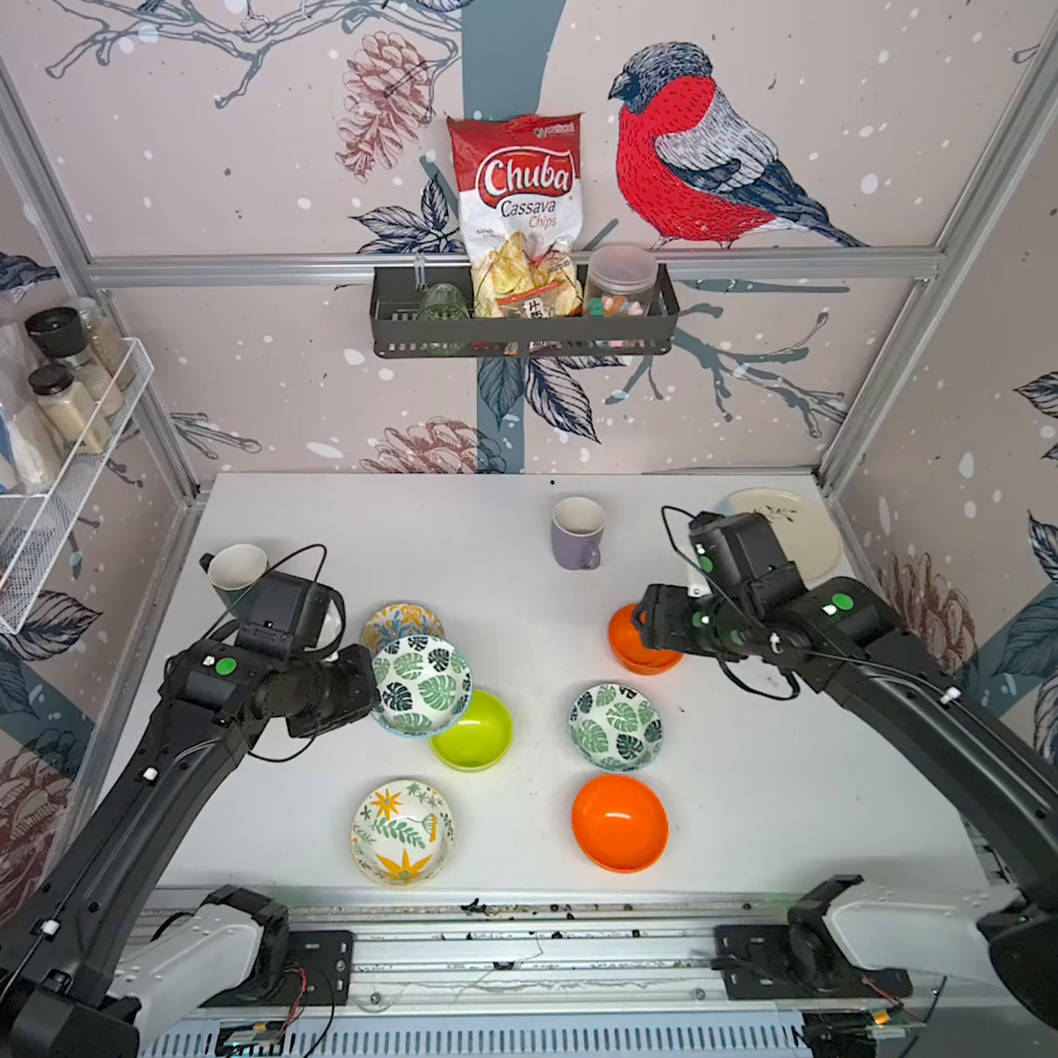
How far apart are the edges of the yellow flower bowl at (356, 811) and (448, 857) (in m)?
0.121
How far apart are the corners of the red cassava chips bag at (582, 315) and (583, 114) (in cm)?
23.8
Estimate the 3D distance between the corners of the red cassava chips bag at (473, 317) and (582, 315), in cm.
15.0
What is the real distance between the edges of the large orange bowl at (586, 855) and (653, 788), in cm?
11.2
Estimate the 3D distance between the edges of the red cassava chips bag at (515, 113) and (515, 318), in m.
0.234
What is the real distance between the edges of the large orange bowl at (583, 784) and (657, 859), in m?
0.112
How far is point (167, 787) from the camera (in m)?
0.457
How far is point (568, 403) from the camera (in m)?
1.196
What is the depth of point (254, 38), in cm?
77.2
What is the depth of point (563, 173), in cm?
83.2
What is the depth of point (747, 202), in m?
0.917
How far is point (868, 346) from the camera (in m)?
1.102
